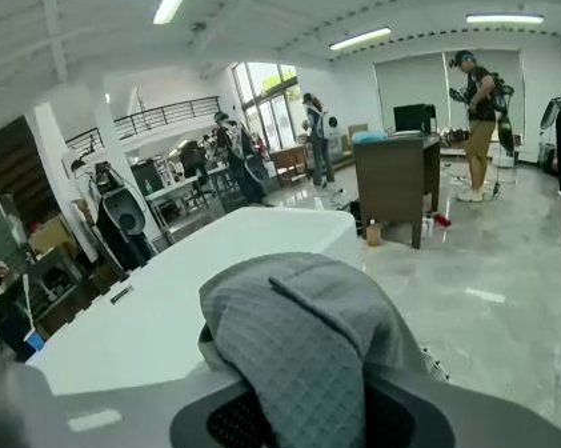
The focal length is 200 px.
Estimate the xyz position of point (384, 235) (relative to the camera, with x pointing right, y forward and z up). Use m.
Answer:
(0.848, 1.512, -0.074)

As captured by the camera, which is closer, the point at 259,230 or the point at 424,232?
the point at 259,230

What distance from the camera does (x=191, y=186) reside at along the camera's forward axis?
281.3 cm

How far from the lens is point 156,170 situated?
2.925 metres

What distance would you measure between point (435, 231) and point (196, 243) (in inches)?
66.64

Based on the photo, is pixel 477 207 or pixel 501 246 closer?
pixel 501 246

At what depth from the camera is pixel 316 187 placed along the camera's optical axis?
3498mm

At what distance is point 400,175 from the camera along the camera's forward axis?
110.8cm

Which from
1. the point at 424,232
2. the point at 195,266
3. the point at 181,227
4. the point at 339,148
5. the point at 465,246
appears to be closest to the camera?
the point at 195,266

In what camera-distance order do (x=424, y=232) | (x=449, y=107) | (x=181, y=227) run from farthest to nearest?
(x=449, y=107) > (x=181, y=227) > (x=424, y=232)

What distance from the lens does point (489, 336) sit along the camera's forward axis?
0.506 metres

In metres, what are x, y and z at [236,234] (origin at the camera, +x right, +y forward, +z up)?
(-0.220, 1.014, -0.047)

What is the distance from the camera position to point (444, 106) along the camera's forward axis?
3.308m

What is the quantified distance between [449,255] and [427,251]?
0.162m

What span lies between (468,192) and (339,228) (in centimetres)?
224.9

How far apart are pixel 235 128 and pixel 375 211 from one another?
2.325 m

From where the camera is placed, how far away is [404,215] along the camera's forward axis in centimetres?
118.2

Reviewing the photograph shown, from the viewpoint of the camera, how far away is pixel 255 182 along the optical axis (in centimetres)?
316.8

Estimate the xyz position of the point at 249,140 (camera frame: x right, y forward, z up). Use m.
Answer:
(-0.463, 2.948, 1.218)

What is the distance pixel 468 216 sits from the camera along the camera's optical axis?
4.553 ft

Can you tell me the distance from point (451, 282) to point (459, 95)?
2.094 meters

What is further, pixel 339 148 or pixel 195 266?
pixel 339 148

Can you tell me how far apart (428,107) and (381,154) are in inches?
56.81
